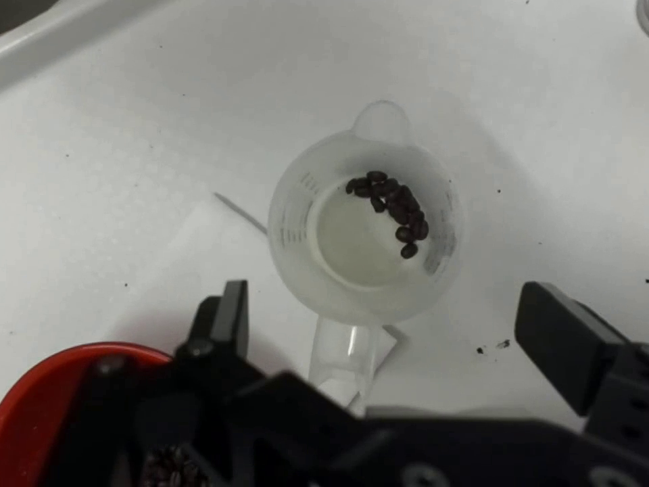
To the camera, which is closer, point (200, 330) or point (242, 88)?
point (200, 330)

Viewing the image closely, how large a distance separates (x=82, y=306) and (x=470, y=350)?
0.25m

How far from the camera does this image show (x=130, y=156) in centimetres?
31.7

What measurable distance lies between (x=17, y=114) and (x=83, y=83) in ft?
0.17

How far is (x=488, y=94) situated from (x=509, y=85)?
0.040 feet

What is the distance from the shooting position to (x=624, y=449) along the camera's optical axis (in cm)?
8.3

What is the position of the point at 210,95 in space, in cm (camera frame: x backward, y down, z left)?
(-31.1, -9.4, 7.2)

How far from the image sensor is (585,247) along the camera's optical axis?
286 mm

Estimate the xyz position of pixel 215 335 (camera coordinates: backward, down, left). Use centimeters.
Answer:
(-12.4, 2.3, 2.8)

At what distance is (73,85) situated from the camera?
12.63 inches

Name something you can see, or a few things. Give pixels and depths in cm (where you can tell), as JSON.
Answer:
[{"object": "red bowl", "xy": [15, 412], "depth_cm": 25.4}, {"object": "clear plastic jug", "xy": [297, 260]}]

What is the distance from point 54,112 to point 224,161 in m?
0.12

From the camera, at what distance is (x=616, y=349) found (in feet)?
0.41

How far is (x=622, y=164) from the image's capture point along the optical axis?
28.4 cm

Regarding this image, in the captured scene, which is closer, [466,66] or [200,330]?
[200,330]

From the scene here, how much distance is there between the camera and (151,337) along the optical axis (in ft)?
1.03

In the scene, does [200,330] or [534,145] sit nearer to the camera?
[200,330]

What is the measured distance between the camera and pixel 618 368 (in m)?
0.11
